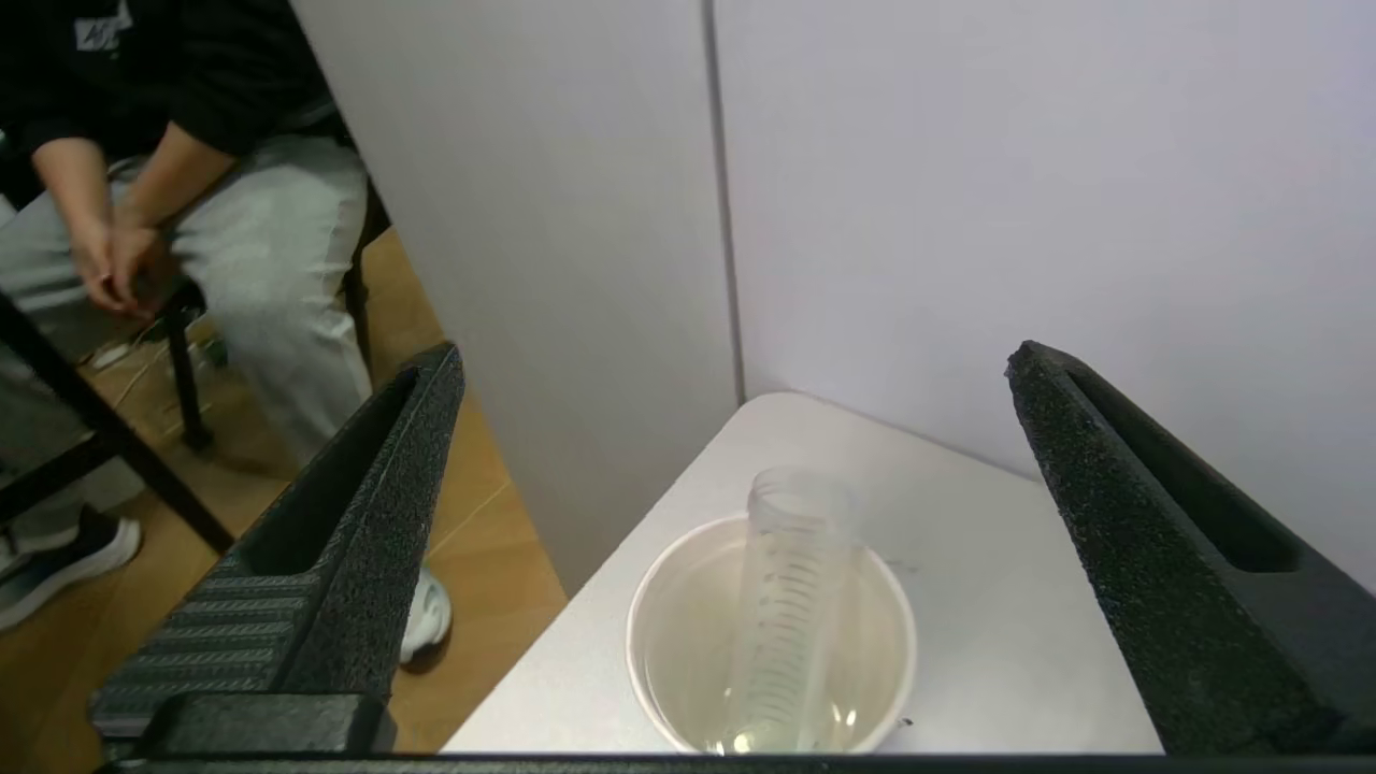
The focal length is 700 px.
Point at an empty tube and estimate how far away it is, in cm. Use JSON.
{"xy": [790, 602], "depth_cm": 21.7}
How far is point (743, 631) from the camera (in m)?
0.216
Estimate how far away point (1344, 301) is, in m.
0.216
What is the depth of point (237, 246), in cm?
100.4
